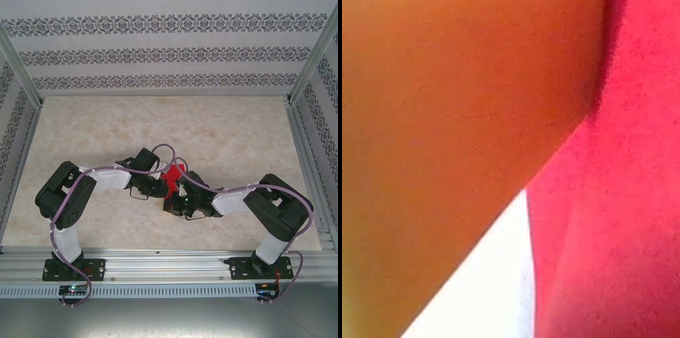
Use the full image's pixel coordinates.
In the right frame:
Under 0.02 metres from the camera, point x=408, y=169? No.
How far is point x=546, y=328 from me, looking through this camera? It's roughly 81 millimetres from the lens.
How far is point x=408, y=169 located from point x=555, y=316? Estimated: 41 millimetres.
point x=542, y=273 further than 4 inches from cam No.
